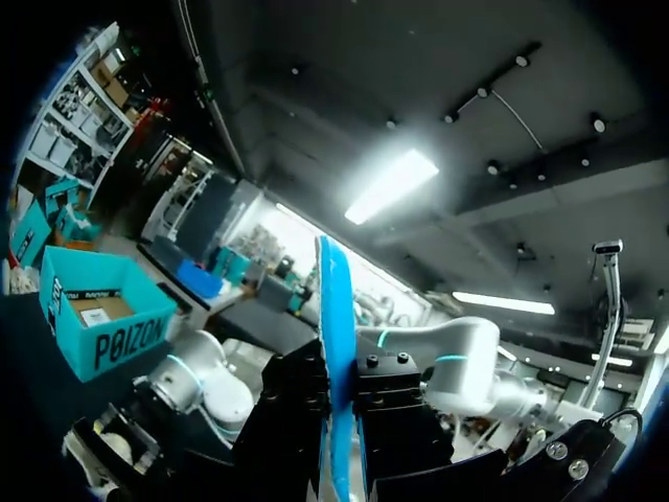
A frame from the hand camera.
Tell me how far into the scene pixel (328, 98) sits, measured from the camera.
It's 241 centimetres away.
Tell me how far into the scene pixel (277, 174) sits, measured from the camera.
It's 521 centimetres away.
Tell me how far into the scene pixel (464, 139) sits, measured from the camera.
It's 184 centimetres away.
